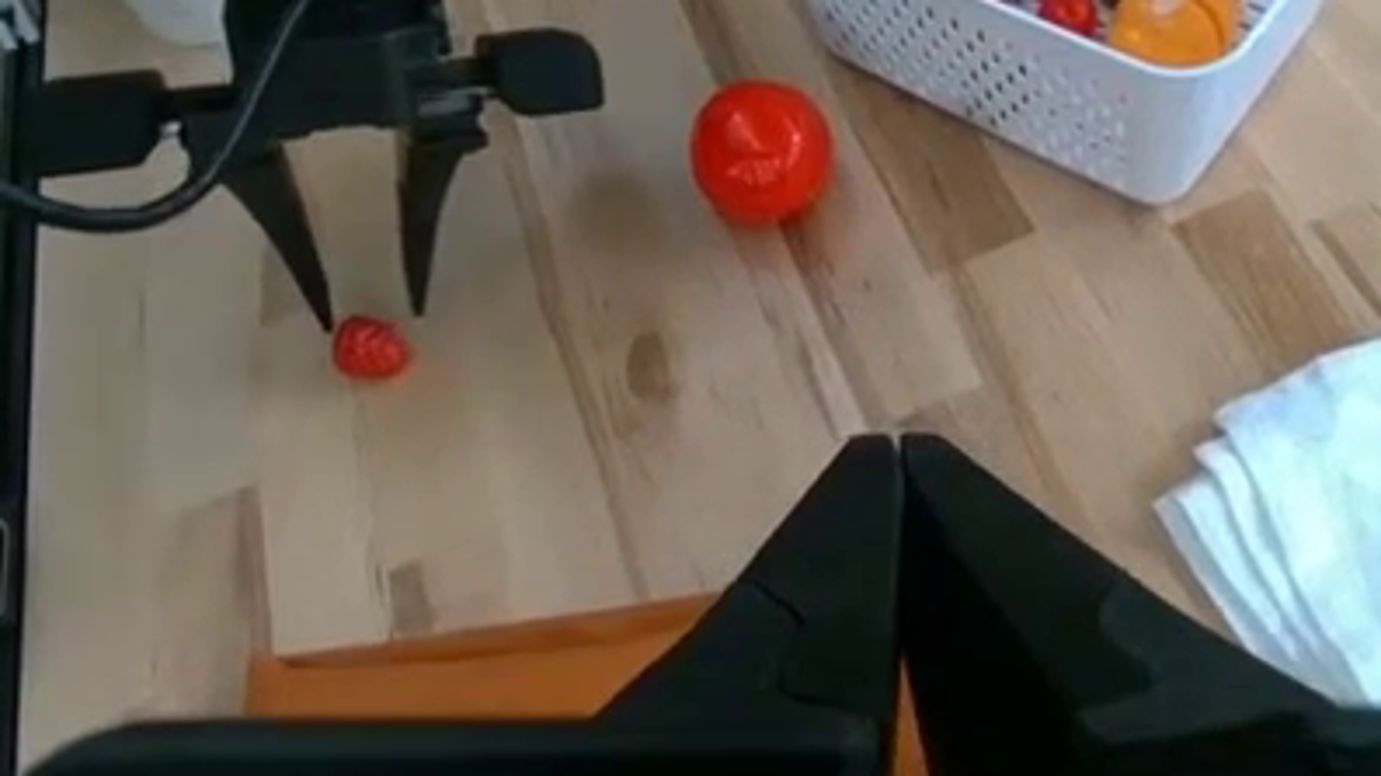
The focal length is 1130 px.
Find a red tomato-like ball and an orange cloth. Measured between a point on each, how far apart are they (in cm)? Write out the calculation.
Red tomato-like ball: pixel (760, 127), depth ≈ 42.2 cm
Orange cloth: pixel (537, 669), depth ≈ 36.1 cm
Offset in the image plane ≈ 19.5 cm
Depth offset = 42.2 - 36.1 = 6.1 cm
Distance = √(offset in the image plane² + depth offset²) = √(19.5² + 6.1²) = 20.4 cm
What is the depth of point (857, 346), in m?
0.414
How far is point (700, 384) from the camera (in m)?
0.417
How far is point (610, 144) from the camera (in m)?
0.485
